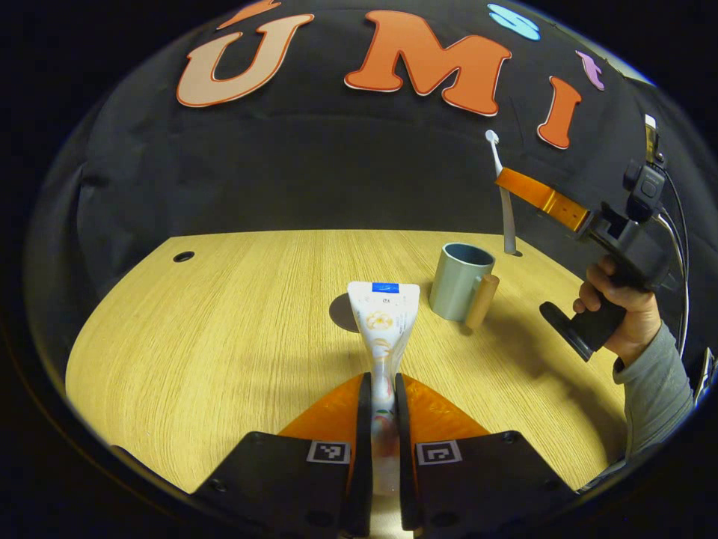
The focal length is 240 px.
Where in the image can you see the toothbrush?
[508, 226]

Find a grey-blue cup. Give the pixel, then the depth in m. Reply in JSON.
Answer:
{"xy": [461, 281], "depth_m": 0.307}

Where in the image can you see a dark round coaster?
[344,313]

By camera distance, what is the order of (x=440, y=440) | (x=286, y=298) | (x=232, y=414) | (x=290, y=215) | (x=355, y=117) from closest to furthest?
1. (x=440, y=440)
2. (x=232, y=414)
3. (x=286, y=298)
4. (x=355, y=117)
5. (x=290, y=215)

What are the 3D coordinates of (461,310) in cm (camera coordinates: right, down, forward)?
(15.2, 6.9, 32.9)

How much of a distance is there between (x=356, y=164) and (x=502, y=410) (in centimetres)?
60.6

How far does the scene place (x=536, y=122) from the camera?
0.404 meters

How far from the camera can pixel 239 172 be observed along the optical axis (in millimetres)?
493

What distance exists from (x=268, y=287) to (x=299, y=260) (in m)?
0.115

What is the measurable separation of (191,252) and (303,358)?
465 mm

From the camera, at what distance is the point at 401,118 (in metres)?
0.452

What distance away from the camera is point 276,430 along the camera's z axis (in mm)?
173

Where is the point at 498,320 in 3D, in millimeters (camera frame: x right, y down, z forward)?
(232, 96, 344)

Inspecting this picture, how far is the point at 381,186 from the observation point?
583 mm

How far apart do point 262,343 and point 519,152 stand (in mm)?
785

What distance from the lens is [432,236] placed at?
2.202 feet

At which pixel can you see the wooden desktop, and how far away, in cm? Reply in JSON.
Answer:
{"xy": [218, 337], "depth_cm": 27.6}

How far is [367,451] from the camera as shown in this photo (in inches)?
2.33

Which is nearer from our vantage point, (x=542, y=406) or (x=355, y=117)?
(x=542, y=406)

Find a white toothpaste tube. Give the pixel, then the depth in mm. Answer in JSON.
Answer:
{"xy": [382, 322], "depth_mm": 134}

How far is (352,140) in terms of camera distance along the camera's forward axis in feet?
1.584

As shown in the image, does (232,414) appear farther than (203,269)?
No
